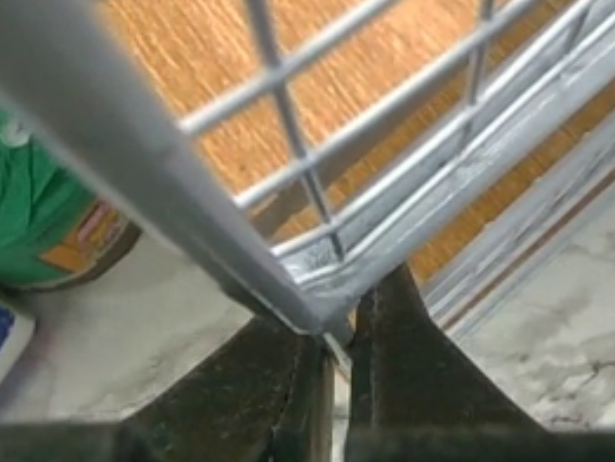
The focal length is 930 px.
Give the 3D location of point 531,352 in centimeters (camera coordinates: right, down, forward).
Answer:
(11.3, 6.1, 46.9)

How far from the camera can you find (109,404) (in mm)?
489

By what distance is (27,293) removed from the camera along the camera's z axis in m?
0.51

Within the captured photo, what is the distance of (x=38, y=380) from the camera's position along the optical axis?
497mm

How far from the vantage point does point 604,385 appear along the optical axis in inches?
18.18

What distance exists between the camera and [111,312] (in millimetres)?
499

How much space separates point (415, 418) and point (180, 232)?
0.05 meters

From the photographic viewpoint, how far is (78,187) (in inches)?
15.91

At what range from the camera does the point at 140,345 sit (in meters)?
0.49

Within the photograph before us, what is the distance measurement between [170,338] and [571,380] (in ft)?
0.67

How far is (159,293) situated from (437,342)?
1.358ft

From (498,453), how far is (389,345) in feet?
0.19

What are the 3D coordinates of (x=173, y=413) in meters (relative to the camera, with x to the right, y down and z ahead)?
(-0.011, 0.014, 0.078)

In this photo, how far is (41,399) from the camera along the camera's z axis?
0.49m

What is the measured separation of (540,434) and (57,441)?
0.69 inches

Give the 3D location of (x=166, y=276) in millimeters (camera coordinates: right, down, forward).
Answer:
(-73, 23, 499)

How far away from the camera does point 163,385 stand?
1.603 feet
